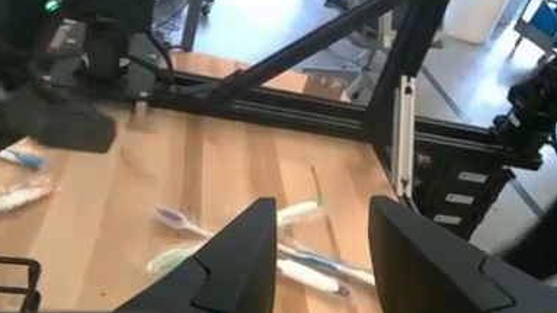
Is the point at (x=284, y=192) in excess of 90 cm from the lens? No
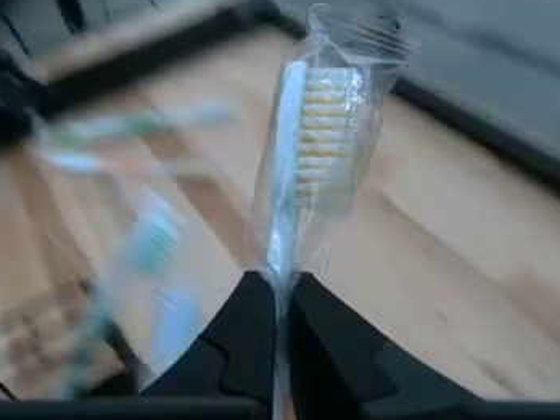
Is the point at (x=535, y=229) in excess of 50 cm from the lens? No
